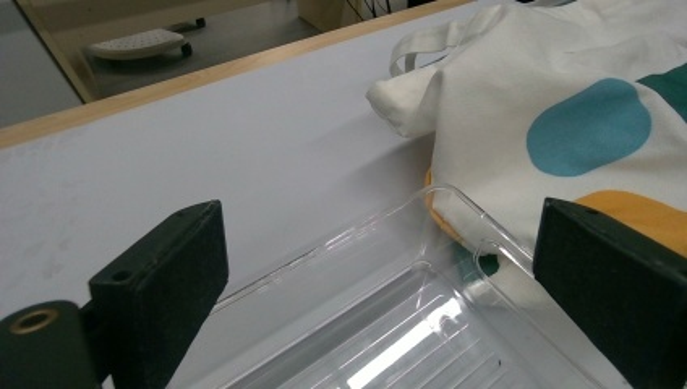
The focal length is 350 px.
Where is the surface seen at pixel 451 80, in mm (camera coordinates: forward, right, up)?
(222, 69, 72)

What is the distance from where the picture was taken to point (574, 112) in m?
0.223

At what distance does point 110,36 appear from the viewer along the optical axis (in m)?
1.174

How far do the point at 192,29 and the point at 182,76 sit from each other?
1.759m

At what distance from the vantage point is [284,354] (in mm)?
203

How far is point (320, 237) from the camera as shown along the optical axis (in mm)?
259

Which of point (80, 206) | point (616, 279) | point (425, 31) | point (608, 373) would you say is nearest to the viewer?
point (616, 279)

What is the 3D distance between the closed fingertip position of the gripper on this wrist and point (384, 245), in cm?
14.5

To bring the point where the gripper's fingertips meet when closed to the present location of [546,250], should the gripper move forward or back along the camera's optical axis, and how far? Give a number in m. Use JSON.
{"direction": "back", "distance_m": 0.021}

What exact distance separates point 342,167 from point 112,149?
0.223 metres

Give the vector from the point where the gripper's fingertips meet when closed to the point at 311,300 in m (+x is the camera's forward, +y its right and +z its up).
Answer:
(0.113, -0.030, -0.062)

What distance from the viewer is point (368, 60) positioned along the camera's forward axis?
0.440 m

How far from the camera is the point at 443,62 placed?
242mm

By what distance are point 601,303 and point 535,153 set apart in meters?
0.178

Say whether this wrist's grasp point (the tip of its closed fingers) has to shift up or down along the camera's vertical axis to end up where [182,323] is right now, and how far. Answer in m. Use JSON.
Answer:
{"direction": "down", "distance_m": 0.021}

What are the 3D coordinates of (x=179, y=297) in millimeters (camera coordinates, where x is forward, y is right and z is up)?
(72, -33, -21)

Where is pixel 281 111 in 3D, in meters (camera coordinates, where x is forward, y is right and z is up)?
(0.370, -0.064, 0.087)

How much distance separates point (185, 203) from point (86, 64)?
5.532ft

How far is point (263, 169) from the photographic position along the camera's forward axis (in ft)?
1.018

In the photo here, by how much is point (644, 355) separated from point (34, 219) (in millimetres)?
369

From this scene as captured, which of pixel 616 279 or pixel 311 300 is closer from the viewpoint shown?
pixel 616 279

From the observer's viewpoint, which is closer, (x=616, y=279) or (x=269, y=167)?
(x=616, y=279)

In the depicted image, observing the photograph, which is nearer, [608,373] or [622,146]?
[608,373]

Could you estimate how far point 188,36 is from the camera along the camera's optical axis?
6.133 ft

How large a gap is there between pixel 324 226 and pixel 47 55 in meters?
1.304

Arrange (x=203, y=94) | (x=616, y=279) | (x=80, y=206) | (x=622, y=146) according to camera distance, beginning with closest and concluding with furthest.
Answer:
1. (x=616, y=279)
2. (x=622, y=146)
3. (x=80, y=206)
4. (x=203, y=94)

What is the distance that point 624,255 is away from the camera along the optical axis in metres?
0.068
